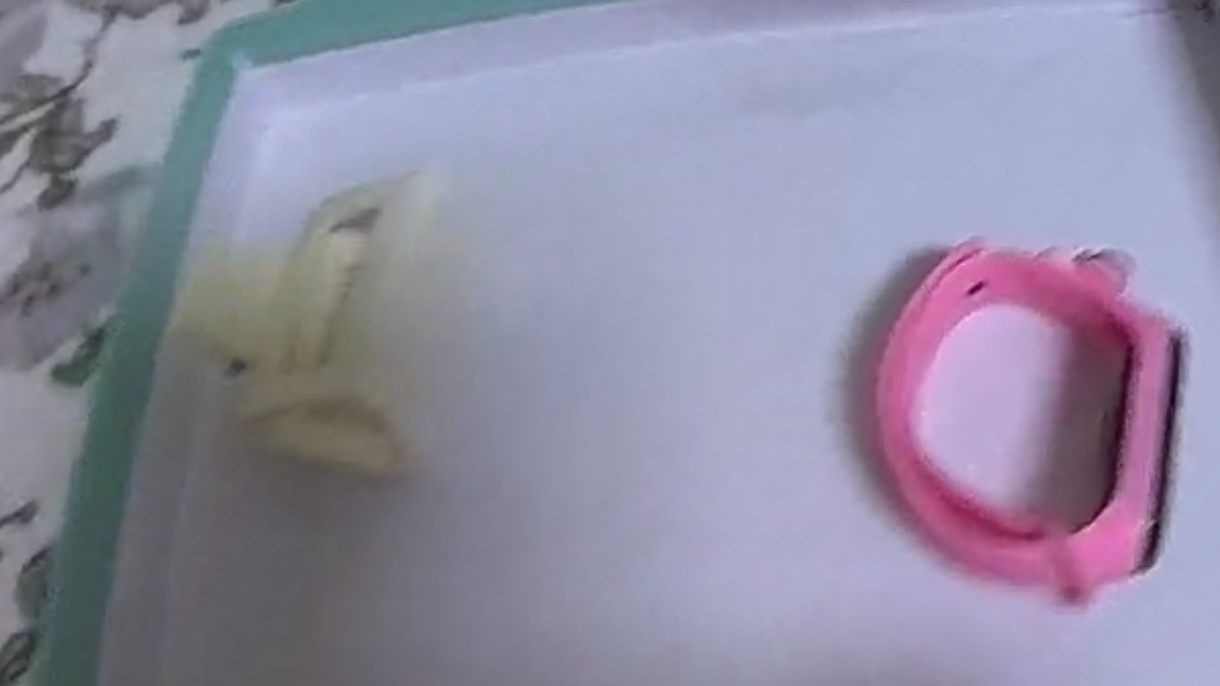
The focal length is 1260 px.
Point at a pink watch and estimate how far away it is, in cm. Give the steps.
Position in the image: (982, 540)
Edge pixels: (877, 407), (1169, 436)
Size in pixels = √((1169 - 877)² + (436 - 407)²) = 293 px
True size ≈ 4.7 cm
Distance = focal length · true size / size in pixels = 1260 · 4.7 / 293 = 20.2 cm
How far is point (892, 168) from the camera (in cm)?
24.7
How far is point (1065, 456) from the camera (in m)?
0.21
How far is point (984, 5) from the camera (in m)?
0.26
